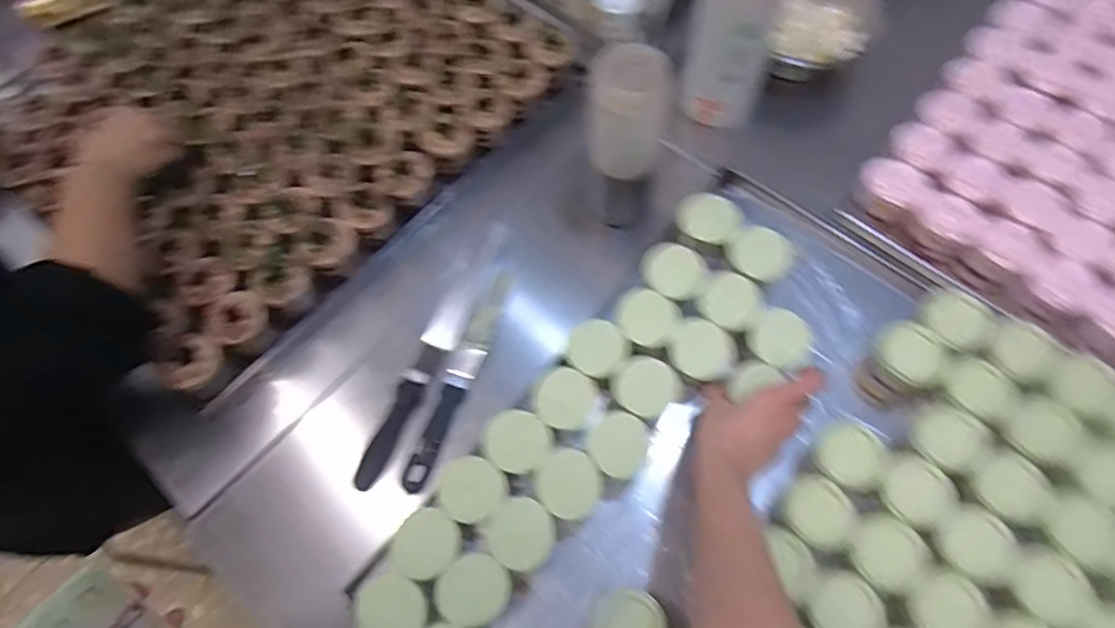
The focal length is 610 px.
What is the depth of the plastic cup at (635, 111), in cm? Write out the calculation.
Endpoints: (635, 42), (620, 179)
Physical span ~ 13.6 cm
Span in pixels = sqrt((635 - 620)**2 + (179 - 42)**2) = 138 px
Distance = focal length * physical span / span in pixels = 610 * 13.6 / 138 = 60.1 cm
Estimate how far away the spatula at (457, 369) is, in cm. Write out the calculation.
Endpoints: (508, 273), (405, 490)
Physical span ~ 25.6 cm
Span in pixels = sqrt((508 - 405)**2 + (490 - 273)**2) = 240 px
Distance = focal length * physical span / span in pixels = 610 * 25.6 / 240 = 65.1 cm
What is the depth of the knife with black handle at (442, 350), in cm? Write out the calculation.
Endpoints: (498, 225), (367, 490)
Physical span ~ 31.7 cm
Span in pixels = sqrt((498 - 367)**2 + (490 - 225)**2) = 296 px
Distance = focal length * physical span / span in pixels = 610 * 31.7 / 296 = 65.3 cm
